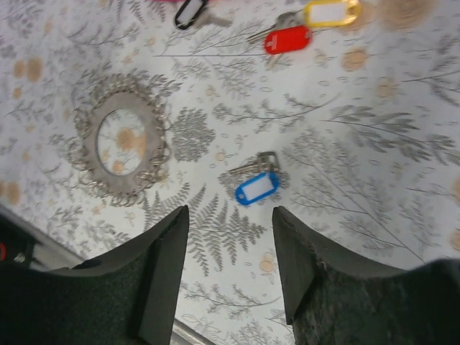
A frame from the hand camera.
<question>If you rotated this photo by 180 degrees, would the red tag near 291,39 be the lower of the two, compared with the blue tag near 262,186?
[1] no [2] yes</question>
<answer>2</answer>
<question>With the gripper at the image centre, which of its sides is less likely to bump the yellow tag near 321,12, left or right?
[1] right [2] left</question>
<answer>2</answer>
